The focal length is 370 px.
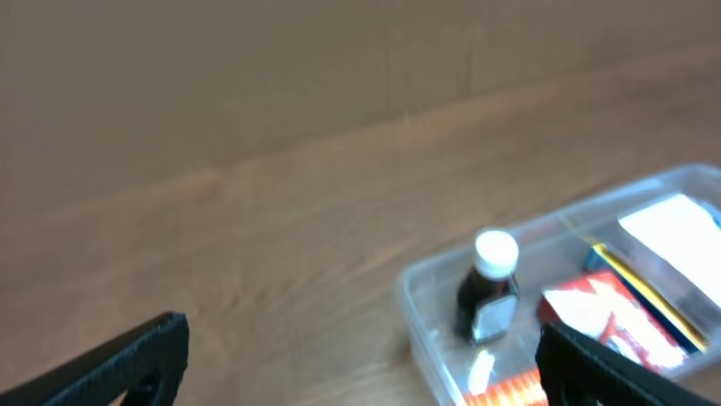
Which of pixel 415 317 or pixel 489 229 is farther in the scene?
pixel 489 229

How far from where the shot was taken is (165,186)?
0.531 metres

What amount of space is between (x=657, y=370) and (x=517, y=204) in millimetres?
216

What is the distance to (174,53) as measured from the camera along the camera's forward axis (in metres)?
0.440

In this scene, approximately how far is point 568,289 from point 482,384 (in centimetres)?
11.4

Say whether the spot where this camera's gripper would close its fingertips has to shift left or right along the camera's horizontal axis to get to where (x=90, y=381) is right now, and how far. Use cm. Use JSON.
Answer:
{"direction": "left", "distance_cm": 4.6}

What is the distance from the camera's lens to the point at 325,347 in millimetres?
344

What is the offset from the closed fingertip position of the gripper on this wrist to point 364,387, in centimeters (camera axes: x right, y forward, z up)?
(0.3, 22.1, -12.5)

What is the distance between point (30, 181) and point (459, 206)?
1.865ft

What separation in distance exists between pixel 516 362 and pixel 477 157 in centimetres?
28.7

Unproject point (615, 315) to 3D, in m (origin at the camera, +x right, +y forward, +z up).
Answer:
(0.215, 0.307, -0.094)

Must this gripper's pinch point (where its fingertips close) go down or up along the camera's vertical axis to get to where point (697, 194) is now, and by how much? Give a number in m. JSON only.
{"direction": "up", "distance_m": 0.043}

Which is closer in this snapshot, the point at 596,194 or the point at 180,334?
the point at 180,334

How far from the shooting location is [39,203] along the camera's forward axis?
513mm

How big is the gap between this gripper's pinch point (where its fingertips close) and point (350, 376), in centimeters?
25.8

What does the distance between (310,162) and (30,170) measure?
36.7 centimetres

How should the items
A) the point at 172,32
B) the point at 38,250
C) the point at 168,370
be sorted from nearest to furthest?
the point at 168,370, the point at 172,32, the point at 38,250

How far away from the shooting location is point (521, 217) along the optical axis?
0.435 metres

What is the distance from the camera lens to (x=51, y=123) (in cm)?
44.8

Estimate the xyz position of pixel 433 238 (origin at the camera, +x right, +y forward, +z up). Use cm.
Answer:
(8.2, 42.5, -3.9)

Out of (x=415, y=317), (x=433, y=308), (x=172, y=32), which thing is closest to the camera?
(x=415, y=317)

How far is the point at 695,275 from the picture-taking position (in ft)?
0.924

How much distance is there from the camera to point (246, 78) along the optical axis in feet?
1.603

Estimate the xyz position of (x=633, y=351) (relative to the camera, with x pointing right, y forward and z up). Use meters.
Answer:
(0.215, 0.286, -0.116)

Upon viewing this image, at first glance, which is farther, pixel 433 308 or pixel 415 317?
pixel 433 308

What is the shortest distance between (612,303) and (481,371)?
0.127 metres

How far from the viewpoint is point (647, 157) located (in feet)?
1.600
